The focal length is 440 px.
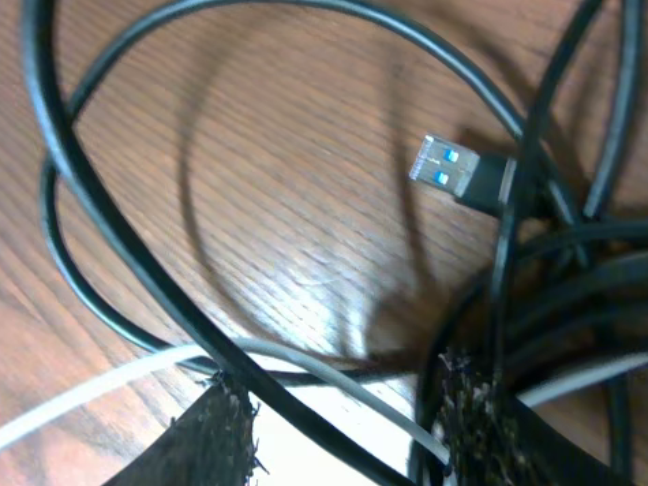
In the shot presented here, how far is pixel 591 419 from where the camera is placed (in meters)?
0.107

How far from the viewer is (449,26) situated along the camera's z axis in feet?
0.405

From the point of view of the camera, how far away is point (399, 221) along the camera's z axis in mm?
127

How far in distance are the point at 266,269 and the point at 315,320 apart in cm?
2.3

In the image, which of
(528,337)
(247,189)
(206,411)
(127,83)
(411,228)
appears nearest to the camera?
(206,411)

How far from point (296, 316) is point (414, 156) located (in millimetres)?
60

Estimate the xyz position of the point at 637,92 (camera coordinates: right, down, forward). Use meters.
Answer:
(0.076, -0.037, 0.105)

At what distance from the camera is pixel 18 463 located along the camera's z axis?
18.2 cm

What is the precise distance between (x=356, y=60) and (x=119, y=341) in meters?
0.129

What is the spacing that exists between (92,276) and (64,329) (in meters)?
0.025

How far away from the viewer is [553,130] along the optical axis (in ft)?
0.370

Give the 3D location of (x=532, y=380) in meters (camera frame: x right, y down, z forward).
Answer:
(0.051, 0.033, 0.105)

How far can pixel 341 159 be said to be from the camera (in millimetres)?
134

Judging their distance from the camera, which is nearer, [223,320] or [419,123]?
[419,123]

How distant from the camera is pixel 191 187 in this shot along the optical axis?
155mm

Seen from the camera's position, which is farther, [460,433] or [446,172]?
[446,172]

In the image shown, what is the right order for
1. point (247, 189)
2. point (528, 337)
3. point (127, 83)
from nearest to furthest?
point (528, 337)
point (247, 189)
point (127, 83)

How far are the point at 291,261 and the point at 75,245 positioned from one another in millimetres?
94

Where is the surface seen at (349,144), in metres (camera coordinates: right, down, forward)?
(0.008, -0.030, 0.134)

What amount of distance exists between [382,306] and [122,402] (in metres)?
0.105

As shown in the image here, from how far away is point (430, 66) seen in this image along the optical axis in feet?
0.411

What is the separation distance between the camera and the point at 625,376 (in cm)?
10.3

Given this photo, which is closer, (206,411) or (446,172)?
(206,411)
